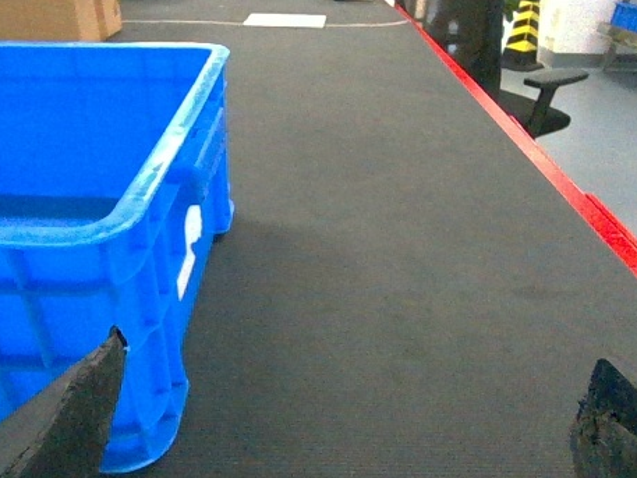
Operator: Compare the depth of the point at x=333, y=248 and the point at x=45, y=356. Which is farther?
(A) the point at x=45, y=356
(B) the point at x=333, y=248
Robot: B
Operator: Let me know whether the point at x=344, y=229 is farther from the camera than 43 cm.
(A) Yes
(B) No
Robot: A
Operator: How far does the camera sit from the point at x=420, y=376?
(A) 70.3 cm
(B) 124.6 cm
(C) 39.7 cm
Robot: C
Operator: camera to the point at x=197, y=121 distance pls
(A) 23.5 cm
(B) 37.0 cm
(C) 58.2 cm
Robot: B
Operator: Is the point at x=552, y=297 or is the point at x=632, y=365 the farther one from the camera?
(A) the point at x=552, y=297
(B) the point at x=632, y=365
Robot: A
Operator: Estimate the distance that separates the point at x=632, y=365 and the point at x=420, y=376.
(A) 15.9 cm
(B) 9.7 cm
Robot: A
